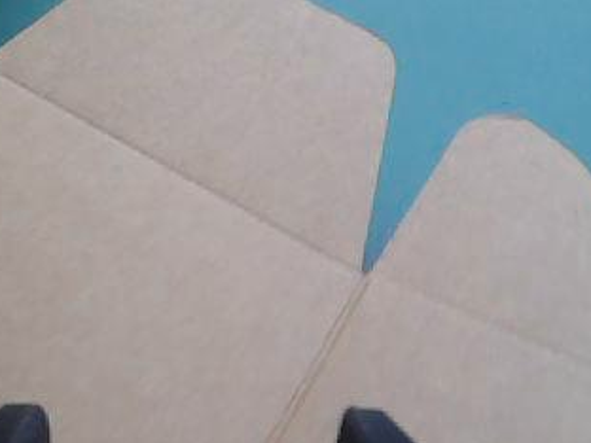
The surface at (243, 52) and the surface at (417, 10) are 0.113 m apart.
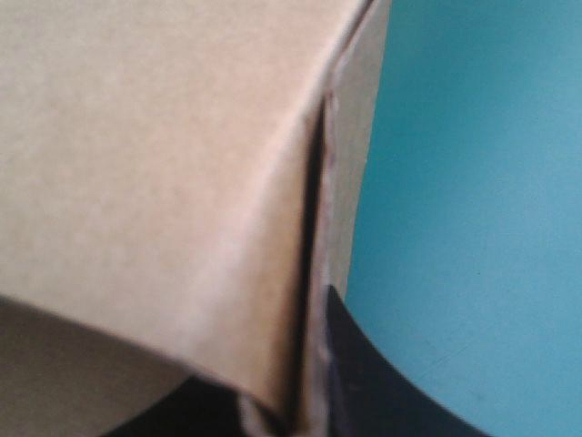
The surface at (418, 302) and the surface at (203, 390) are 0.182 m apart.
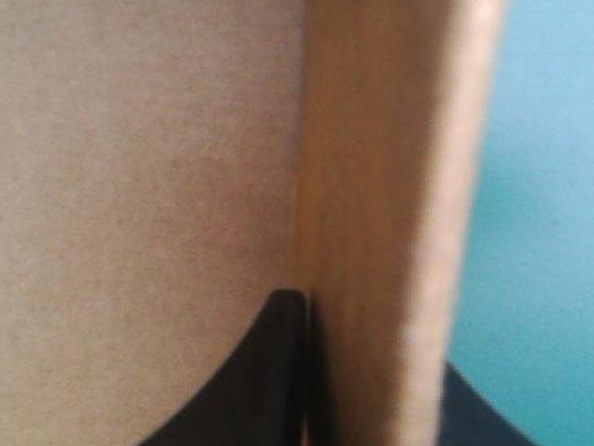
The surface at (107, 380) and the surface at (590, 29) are 0.143 m apart.
